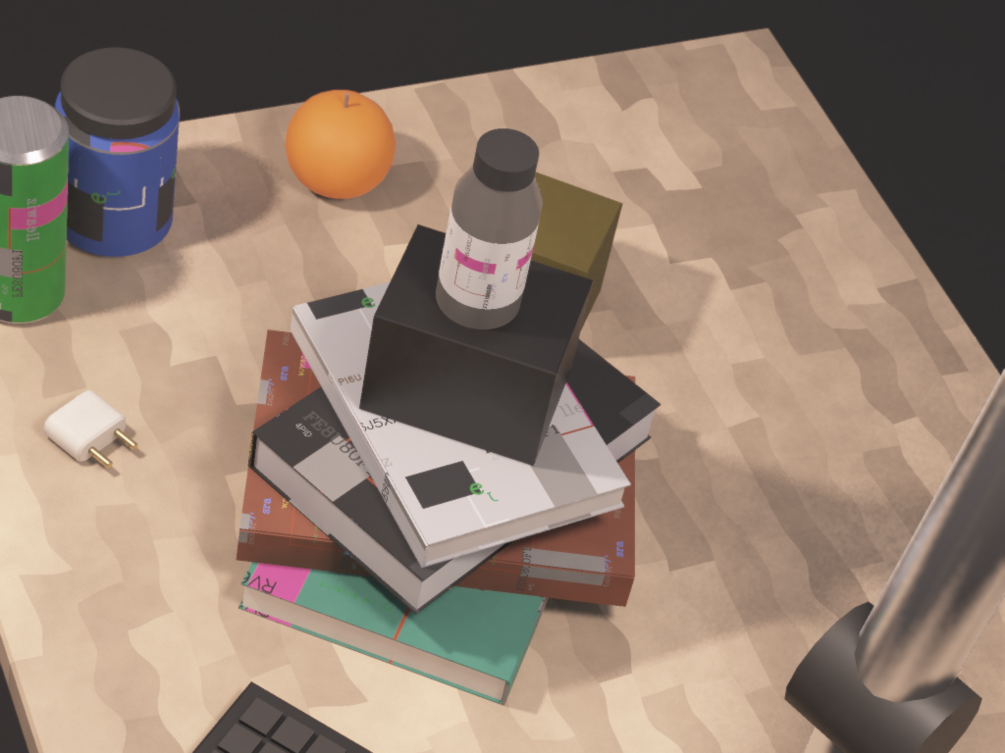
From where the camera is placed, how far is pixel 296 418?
129.5cm

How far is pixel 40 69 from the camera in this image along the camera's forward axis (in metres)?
2.666

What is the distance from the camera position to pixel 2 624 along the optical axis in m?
1.275

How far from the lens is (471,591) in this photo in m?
1.306

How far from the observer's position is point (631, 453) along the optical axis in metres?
1.351

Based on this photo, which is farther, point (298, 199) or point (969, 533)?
point (298, 199)

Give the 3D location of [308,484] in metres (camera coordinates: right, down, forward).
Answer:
(-0.100, 0.056, 1.275)

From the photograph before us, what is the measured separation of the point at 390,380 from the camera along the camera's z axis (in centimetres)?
125.7

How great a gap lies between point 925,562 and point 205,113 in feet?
5.677

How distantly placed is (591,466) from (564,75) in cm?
42.5

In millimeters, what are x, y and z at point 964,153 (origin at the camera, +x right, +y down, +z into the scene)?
(522, -253, 2796)

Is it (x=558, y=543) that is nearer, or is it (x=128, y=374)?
(x=558, y=543)

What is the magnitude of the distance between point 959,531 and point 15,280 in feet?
1.956

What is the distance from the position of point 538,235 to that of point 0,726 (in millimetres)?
917

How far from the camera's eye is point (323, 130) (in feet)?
4.835

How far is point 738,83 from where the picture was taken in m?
1.645

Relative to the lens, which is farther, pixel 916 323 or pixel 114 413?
pixel 916 323
